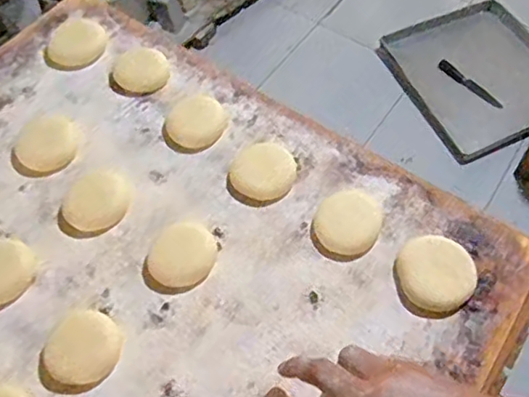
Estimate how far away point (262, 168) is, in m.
0.558
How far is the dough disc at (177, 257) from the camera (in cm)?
50.9
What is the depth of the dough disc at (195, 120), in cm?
59.4
